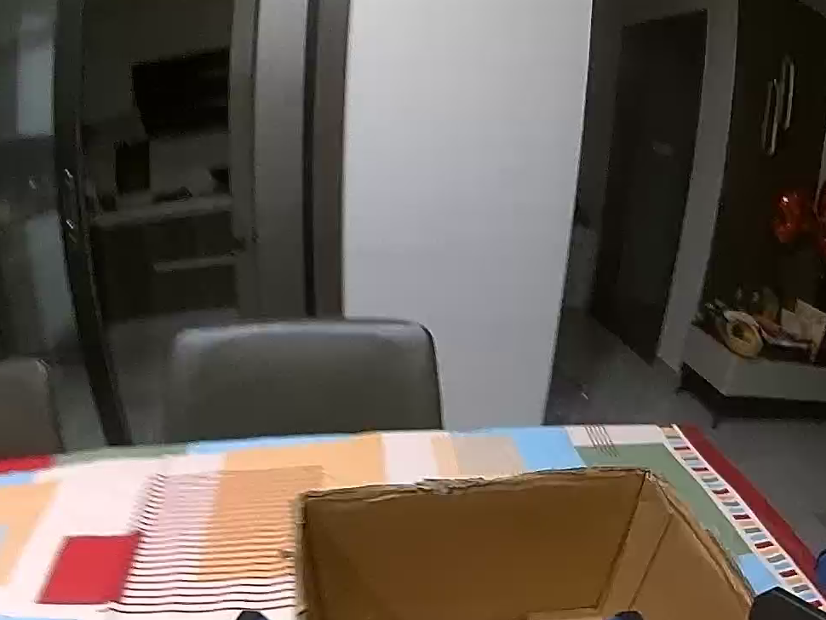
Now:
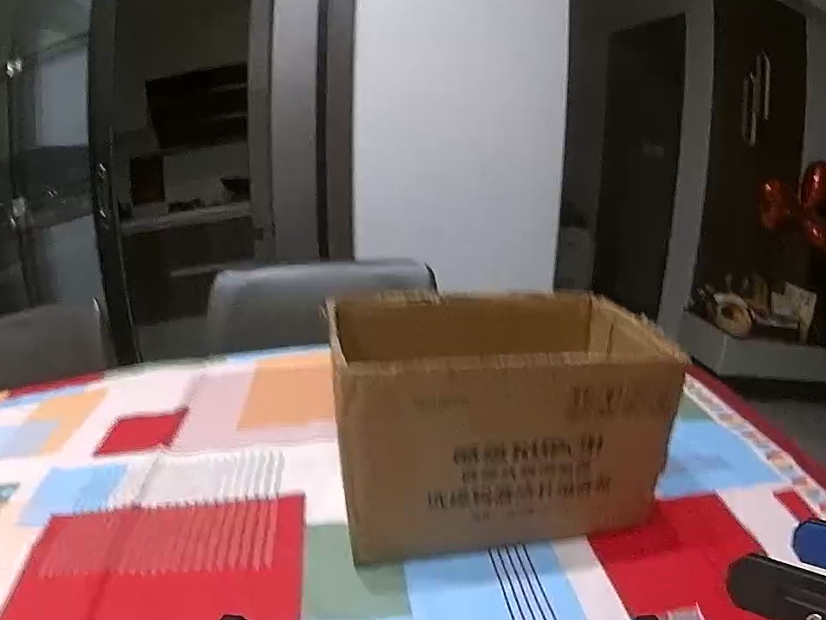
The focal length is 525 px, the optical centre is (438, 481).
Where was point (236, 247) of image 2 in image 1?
[221, 244]
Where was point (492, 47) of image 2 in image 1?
[504, 43]
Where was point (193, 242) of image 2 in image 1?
[177, 235]
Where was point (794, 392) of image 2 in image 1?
[798, 410]
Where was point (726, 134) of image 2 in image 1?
[745, 142]
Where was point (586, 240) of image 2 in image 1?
[590, 238]
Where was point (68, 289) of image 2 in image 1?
[37, 303]
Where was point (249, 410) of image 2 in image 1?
[211, 546]
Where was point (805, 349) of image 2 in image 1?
[813, 369]
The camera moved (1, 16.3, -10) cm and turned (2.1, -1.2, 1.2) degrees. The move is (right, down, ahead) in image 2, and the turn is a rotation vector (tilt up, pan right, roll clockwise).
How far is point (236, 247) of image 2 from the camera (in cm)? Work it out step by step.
Same point in image 1: (221, 244)
Lens distortion: too large to triangulate
Estimated depth ≈ 295.5 cm
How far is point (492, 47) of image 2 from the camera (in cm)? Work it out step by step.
Same point in image 1: (504, 43)
Lens distortion: too large to triangulate
Estimated depth ≈ 105.7 cm
